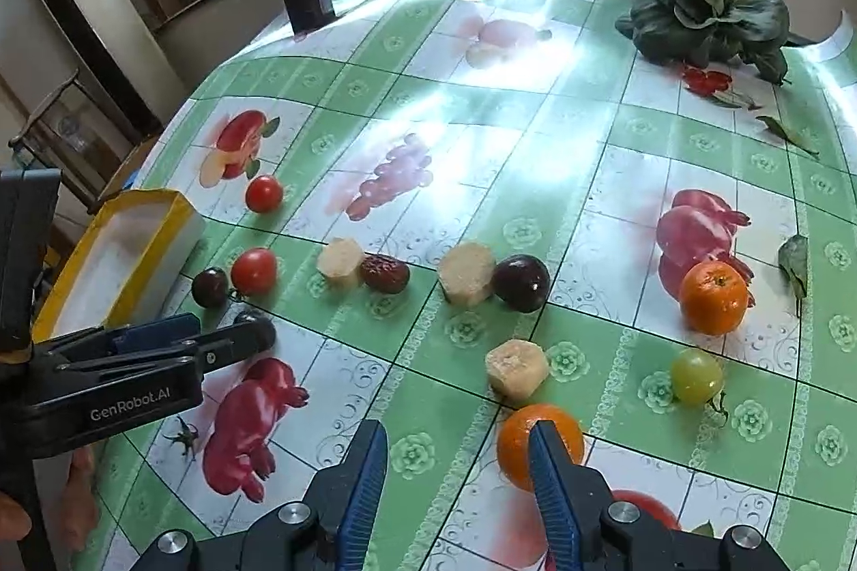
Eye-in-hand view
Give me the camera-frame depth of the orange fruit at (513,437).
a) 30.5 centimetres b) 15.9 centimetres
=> b
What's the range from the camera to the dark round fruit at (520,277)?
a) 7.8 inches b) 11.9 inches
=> a
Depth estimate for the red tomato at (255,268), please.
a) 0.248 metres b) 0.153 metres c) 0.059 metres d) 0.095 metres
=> a
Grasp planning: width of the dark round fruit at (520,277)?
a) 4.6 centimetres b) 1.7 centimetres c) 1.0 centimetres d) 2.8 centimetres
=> d
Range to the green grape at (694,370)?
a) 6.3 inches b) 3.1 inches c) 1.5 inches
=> a
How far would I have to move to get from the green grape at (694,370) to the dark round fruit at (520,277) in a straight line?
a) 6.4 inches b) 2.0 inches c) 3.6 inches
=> c
